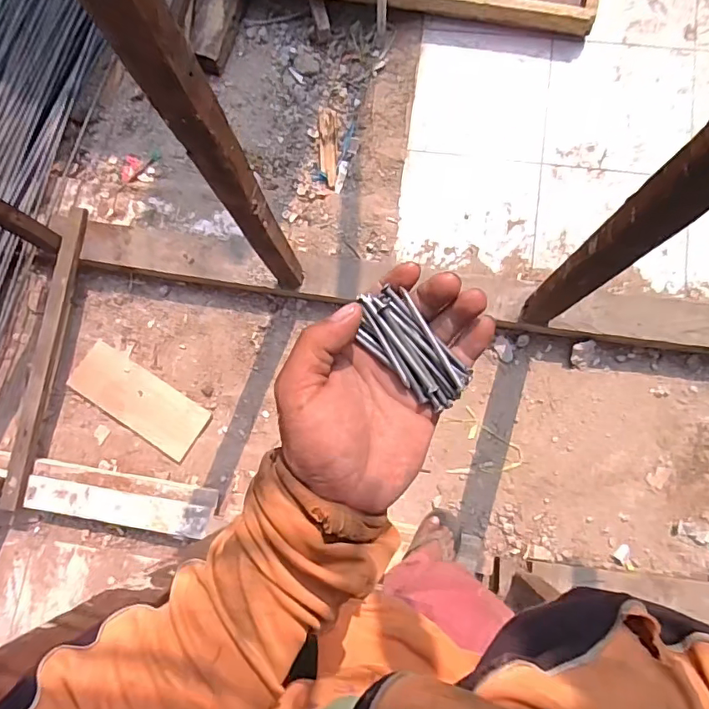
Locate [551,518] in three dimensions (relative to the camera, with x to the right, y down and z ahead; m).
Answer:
(0.503, 0.418, 1.272)

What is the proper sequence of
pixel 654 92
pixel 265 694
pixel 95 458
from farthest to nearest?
pixel 654 92 > pixel 95 458 > pixel 265 694

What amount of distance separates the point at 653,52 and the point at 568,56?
26.6 cm

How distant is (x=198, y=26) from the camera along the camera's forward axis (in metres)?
1.65

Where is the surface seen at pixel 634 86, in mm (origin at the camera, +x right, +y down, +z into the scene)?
(861, -825, 1534)

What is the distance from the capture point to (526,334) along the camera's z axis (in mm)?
1373

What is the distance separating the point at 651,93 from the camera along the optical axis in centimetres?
152.5

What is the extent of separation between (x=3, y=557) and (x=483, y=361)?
1409 mm

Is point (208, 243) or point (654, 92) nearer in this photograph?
point (208, 243)

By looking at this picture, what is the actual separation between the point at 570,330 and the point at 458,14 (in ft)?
3.51

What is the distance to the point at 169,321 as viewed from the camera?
1438 millimetres

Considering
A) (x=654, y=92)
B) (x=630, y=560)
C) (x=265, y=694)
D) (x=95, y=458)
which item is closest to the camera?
(x=265, y=694)

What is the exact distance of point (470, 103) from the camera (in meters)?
1.53

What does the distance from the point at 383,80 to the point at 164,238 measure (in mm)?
860

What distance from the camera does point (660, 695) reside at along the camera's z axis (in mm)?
187

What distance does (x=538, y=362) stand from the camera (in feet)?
4.48

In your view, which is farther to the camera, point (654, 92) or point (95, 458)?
point (654, 92)

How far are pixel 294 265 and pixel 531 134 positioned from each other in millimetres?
859

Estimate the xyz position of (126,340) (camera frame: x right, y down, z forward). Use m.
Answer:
(-0.659, -0.040, 1.440)

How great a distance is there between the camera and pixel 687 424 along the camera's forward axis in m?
1.31

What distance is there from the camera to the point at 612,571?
3.967ft

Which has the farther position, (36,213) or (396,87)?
(396,87)

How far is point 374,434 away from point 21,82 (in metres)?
1.86
